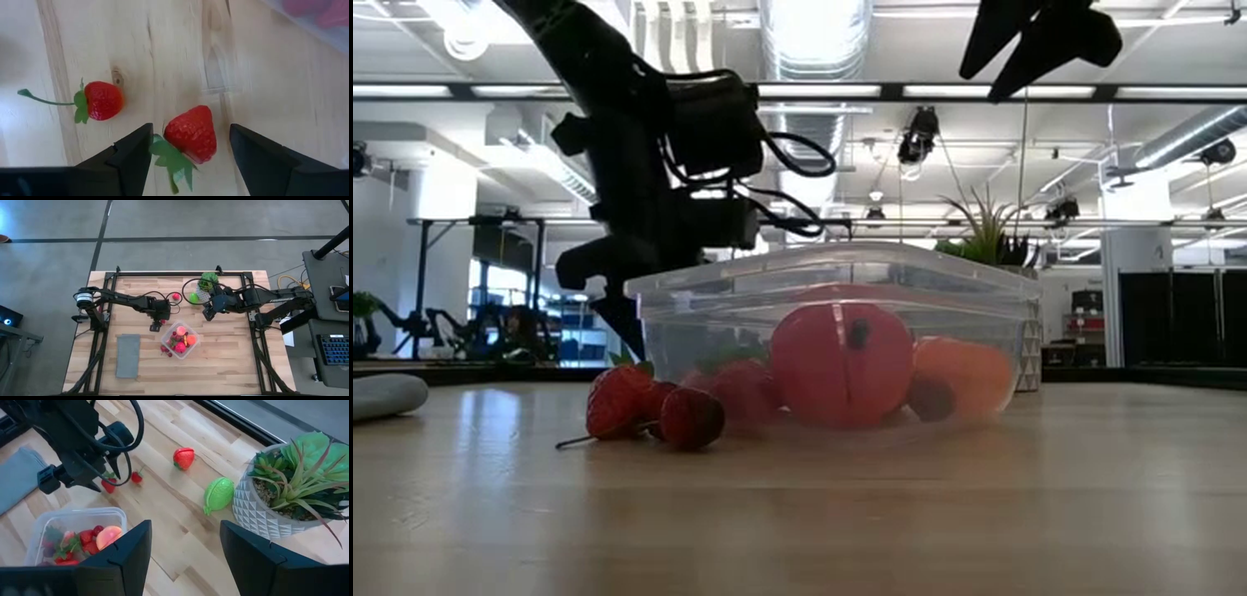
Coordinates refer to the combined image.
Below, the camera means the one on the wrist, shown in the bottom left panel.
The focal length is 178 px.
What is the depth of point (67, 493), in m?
0.41
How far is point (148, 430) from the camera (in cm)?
47.0
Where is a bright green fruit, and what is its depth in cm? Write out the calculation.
Location: (217, 493)
Edge pixels: (203, 509), (231, 481)
Apparent span = sqrt((231 - 203)^2 + (509 - 481)^2) = 40 px
True span: about 8.0 cm
Distance = focal length * true span / apparent span = 178 * 8.0 / 40 = 35.6 cm
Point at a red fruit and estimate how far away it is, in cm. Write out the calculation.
Location: (184, 458)
Edge pixels: (183, 447), (183, 470)
Apparent span = 470 - 447 = 23 px
True span: about 5.0 cm
Distance = focal length * true span / apparent span = 178 * 5.0 / 23 = 38.7 cm
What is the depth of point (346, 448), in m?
0.23
